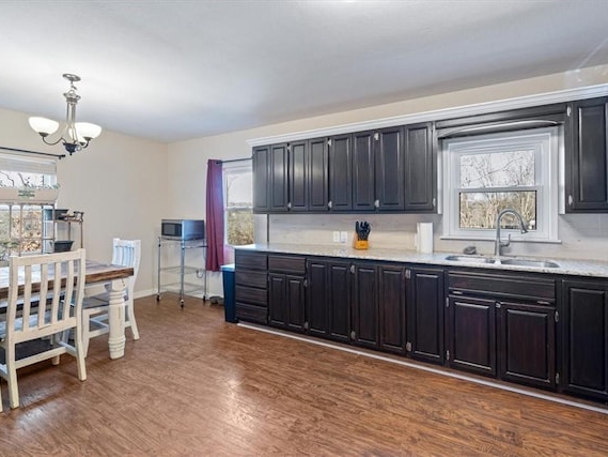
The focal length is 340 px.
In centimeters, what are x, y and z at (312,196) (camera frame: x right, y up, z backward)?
(10, 37, -392)

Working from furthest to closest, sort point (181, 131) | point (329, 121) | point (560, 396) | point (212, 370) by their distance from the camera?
point (181, 131), point (329, 121), point (212, 370), point (560, 396)

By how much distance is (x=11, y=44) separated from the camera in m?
2.50

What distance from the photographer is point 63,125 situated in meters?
4.53

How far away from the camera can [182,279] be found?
5.22m

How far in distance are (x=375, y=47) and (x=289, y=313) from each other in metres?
2.63

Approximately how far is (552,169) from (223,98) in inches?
126

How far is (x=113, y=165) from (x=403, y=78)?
4.28 metres

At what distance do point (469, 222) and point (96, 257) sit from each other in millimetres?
4903

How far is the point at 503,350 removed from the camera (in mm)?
2557

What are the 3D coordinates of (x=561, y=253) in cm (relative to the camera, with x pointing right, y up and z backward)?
(221, -21, -289)

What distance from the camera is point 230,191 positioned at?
17.3 feet

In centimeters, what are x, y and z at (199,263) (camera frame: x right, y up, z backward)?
(-167, -56, -554)

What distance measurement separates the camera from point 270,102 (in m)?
3.77

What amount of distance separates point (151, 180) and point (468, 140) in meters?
4.79

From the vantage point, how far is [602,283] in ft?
7.24

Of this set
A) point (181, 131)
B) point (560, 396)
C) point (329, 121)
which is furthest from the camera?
point (181, 131)

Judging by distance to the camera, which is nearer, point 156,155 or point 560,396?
point 560,396

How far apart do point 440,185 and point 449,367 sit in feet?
5.41

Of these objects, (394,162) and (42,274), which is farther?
(394,162)

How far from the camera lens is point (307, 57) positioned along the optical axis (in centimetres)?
270

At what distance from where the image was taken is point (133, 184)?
5.46 metres
